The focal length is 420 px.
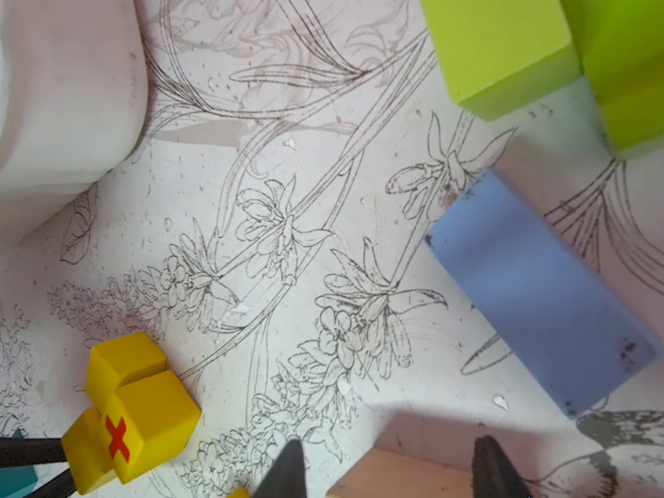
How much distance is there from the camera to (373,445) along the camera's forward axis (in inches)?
6.26

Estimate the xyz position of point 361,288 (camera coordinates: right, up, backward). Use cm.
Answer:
(1.2, -1.3, -15.7)

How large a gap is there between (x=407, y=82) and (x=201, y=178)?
11.1 centimetres

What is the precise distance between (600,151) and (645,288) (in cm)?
3.7

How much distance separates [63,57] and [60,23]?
0.013 metres

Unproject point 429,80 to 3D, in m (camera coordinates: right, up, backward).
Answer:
(0.033, 0.053, -0.135)

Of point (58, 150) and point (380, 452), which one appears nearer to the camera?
point (380, 452)

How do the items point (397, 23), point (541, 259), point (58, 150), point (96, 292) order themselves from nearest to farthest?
point (541, 259) → point (397, 23) → point (58, 150) → point (96, 292)

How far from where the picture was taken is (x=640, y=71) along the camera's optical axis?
85 mm

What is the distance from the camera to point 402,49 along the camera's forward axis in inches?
5.50

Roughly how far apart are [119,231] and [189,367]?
0.275 ft

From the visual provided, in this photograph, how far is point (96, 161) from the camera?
0.212 meters

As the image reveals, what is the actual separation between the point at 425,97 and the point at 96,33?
0.493 ft

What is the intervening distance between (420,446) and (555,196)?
3.60 inches

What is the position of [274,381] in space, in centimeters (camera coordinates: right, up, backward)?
(-2.3, -5.2, -18.7)

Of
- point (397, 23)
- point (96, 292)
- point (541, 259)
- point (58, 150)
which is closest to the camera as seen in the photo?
point (541, 259)

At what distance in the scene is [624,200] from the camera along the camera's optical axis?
0.339 ft

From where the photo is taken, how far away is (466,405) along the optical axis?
0.136 metres

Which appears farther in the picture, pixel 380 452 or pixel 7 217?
pixel 7 217

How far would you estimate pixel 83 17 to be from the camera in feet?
0.619

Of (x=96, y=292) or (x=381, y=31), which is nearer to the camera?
(x=381, y=31)

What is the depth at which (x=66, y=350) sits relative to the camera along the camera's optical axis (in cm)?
29.4

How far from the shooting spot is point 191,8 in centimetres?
20.2
